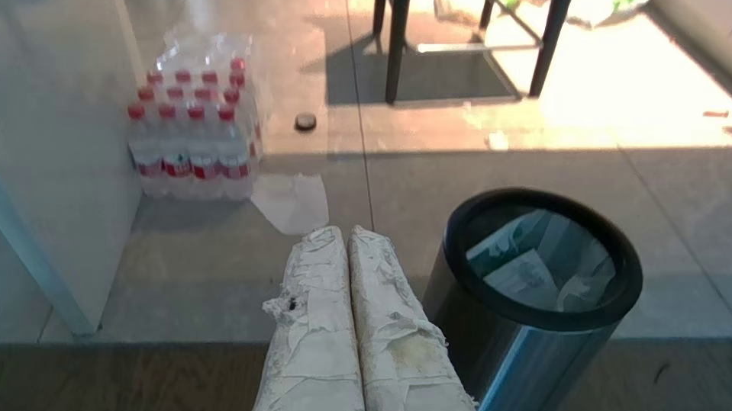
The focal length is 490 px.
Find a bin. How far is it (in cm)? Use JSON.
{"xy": [536, 315], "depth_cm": 50.5}
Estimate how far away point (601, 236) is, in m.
0.591
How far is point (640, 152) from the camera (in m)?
1.209
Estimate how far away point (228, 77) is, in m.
1.079
